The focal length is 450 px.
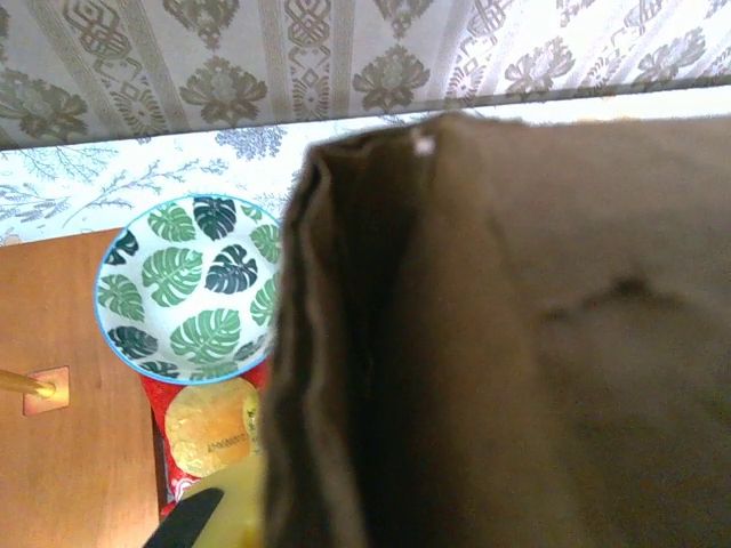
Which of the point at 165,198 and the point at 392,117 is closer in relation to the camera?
the point at 165,198

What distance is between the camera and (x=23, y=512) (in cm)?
24.8

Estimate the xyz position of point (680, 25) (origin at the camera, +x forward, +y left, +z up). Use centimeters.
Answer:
(39.2, -27.7, 22.2)

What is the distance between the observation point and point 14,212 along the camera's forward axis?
33.2 cm

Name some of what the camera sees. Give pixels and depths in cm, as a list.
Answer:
- leaf-print bowl (189, 287): 31.2 cm

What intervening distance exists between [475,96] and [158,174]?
29.4 centimetres

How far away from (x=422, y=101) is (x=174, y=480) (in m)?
0.363

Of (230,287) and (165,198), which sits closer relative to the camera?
(230,287)

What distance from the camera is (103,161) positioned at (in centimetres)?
35.5

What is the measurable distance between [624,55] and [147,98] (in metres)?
0.425

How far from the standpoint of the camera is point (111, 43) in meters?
0.307

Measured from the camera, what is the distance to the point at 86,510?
250mm

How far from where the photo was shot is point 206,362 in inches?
10.99

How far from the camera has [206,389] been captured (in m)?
0.275

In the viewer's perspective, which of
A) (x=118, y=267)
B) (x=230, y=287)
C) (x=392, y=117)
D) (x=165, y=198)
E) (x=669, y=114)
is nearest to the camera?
(x=118, y=267)

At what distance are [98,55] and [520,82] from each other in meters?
0.352

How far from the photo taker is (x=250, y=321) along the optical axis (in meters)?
0.306

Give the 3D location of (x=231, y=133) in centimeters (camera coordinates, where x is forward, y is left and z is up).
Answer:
(37.7, 11.7, 12.1)
